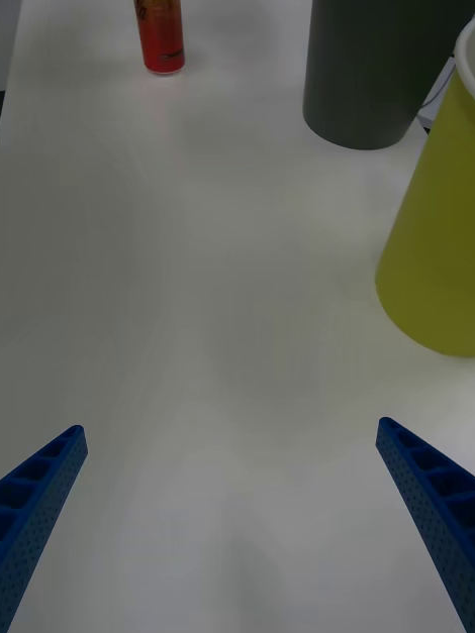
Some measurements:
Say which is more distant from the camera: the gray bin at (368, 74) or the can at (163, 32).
The can
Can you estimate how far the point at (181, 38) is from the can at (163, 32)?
Approx. 0.043 metres
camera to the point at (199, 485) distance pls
Approx. 0.318 metres
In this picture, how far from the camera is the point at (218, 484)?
Approx. 0.321 metres
